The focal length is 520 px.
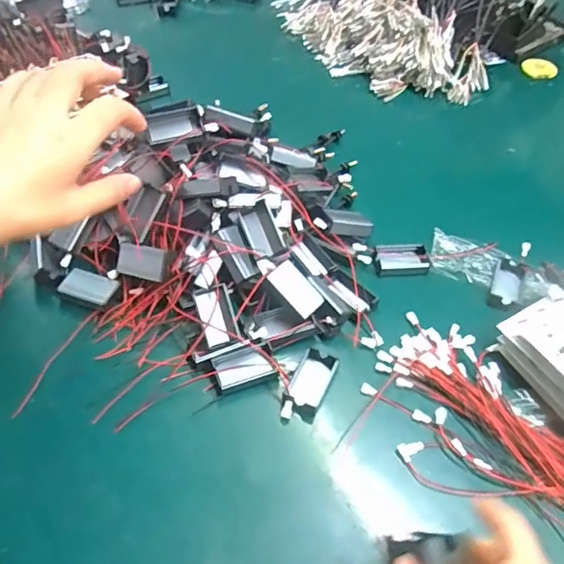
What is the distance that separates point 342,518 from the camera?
1.216 feet

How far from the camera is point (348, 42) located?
0.748m

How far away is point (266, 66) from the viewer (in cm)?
86.7

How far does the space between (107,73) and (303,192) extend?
22.9 centimetres

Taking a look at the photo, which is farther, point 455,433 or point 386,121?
point 386,121

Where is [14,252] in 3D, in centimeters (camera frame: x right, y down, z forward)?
(-25.3, -2.8, 48.8)

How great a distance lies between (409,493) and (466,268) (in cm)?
23.7

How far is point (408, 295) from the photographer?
0.511 meters

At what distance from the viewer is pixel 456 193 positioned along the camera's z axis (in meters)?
0.929

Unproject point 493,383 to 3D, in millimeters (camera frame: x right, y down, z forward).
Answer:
(178, 86, 434)

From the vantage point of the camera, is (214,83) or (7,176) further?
(214,83)

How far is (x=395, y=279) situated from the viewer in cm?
51.4

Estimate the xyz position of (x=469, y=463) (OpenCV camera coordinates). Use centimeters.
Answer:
(14.3, 13.9, 39.4)

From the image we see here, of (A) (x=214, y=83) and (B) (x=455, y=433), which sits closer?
(B) (x=455, y=433)

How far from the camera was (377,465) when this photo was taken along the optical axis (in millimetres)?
396

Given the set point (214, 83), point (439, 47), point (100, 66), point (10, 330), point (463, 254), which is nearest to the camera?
point (100, 66)

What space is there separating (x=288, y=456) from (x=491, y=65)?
26.04 inches

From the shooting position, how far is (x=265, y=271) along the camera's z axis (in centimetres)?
45.6

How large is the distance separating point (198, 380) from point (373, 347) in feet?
0.508

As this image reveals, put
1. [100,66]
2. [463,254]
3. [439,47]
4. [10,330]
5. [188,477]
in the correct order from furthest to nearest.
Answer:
[439,47] → [463,254] → [10,330] → [188,477] → [100,66]

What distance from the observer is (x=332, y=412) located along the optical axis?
1.385ft

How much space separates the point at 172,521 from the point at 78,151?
0.258 metres

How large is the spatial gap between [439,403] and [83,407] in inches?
11.44
